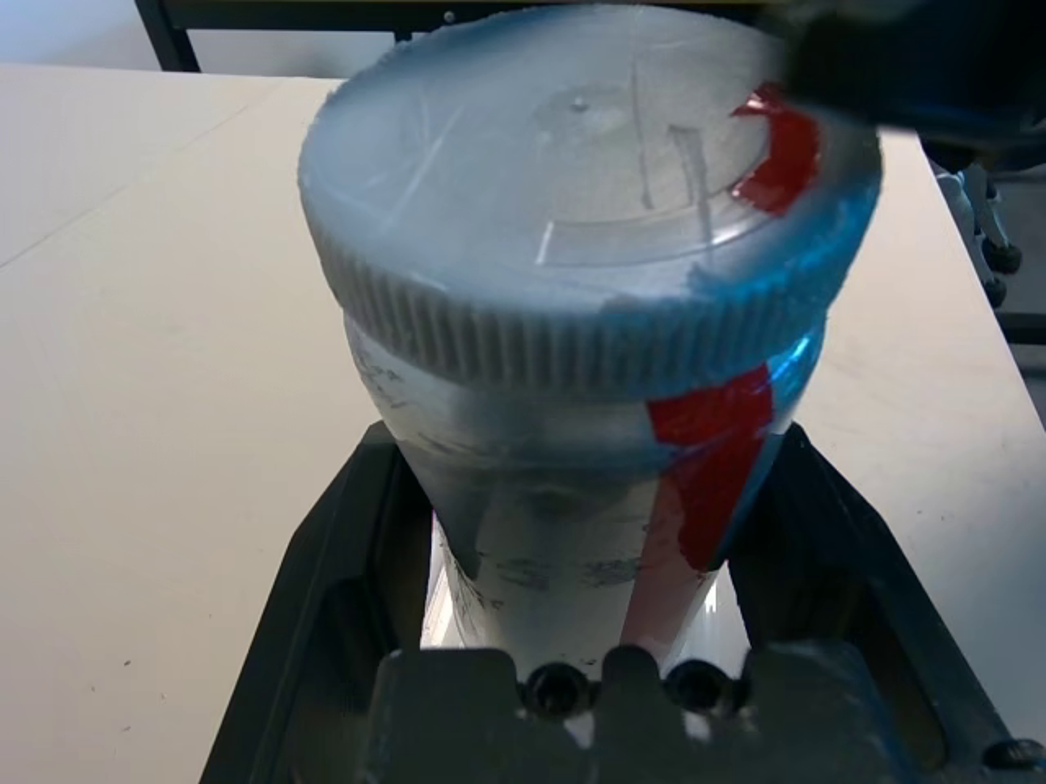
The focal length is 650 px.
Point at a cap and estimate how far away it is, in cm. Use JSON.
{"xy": [564, 200], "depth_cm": 5.9}
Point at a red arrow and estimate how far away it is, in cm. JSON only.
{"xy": [778, 180], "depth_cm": 5.9}
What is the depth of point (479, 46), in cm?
7.5
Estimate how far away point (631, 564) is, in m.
0.084
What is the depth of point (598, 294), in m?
0.053
